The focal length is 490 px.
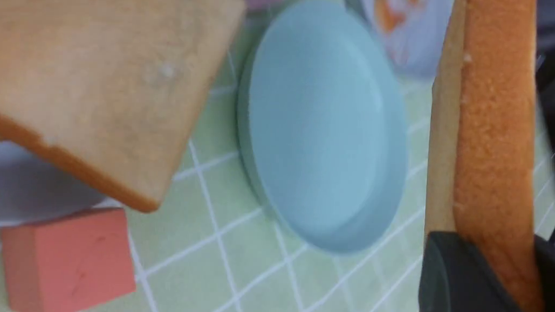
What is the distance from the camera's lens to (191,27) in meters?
0.207

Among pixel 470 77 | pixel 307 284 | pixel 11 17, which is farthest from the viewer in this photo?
pixel 307 284

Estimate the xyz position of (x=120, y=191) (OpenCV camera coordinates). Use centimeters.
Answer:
(-5.7, 1.3, 18.1)

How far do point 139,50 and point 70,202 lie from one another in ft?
0.228

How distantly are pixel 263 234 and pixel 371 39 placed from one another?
18.7cm

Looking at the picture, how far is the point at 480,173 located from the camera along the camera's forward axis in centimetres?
10.6

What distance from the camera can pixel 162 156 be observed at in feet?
0.627

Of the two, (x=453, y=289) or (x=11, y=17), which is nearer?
(x=453, y=289)

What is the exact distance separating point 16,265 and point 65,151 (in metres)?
0.053

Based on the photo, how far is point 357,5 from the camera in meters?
0.396

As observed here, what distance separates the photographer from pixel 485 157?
4.21 inches

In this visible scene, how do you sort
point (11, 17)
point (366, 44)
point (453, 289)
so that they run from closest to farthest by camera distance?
point (453, 289), point (11, 17), point (366, 44)

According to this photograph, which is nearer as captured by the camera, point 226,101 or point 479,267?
point 479,267

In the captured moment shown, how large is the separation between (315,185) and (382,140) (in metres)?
0.100

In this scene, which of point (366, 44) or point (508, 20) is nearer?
point (508, 20)

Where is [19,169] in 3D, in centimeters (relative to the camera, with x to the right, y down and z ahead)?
(-10.3, 0.5, 19.9)

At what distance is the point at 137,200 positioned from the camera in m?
0.186

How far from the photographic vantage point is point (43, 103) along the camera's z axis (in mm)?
160

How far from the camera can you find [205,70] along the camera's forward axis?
0.692ft

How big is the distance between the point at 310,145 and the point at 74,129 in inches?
7.81

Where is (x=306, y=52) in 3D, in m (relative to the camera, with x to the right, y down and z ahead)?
(0.021, -0.075, 0.349)

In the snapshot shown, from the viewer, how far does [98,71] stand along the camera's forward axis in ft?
0.570

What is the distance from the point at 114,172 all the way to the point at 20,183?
0.157 ft
